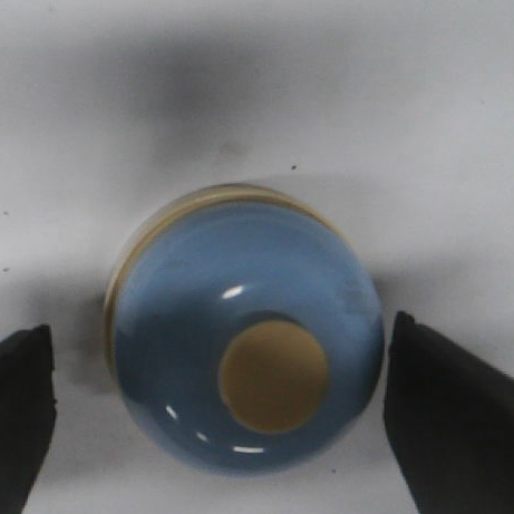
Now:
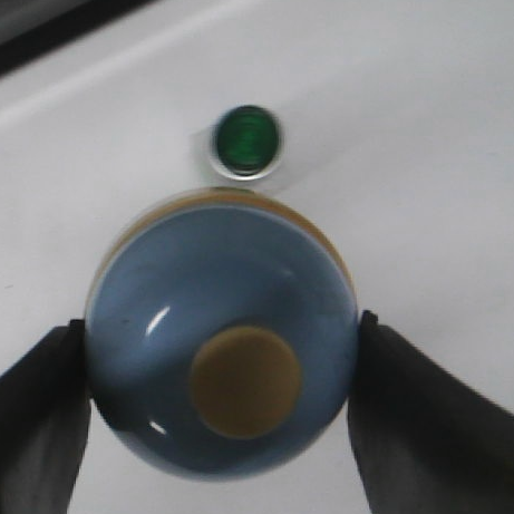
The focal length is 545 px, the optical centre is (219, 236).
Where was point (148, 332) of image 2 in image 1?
moved
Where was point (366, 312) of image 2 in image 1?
on the gripper
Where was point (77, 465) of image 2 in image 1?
on the gripper
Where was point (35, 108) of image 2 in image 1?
out of view
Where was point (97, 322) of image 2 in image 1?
on the gripper
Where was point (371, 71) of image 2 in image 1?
out of view
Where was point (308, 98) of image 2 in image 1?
out of view
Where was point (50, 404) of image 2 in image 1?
on the gripper
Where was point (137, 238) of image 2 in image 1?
moved
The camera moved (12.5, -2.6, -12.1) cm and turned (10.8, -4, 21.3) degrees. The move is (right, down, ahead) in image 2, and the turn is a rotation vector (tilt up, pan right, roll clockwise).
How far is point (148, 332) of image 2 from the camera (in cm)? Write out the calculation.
Match in image 1: it moved, so can't triangulate
Depth by eye ≈ 9.6 cm
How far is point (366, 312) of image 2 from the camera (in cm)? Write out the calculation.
Match in image 1: it moves with the camera, so can't triangulate
Depth by eye ≈ 11.9 cm
